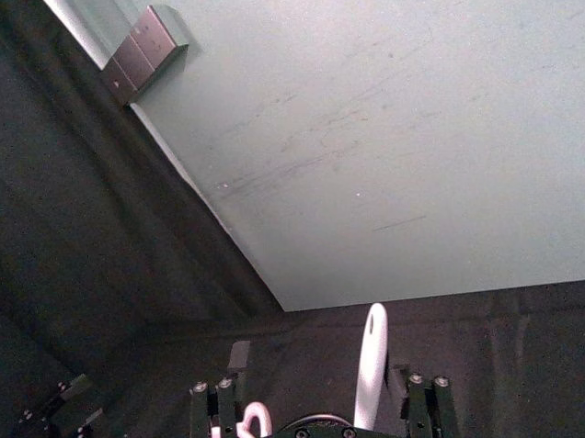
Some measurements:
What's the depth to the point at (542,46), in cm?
50.0 cm.

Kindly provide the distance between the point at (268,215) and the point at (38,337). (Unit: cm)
58.9 cm.

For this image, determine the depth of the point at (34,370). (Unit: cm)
78.7 cm.

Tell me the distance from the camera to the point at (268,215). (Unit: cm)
91.9 cm.

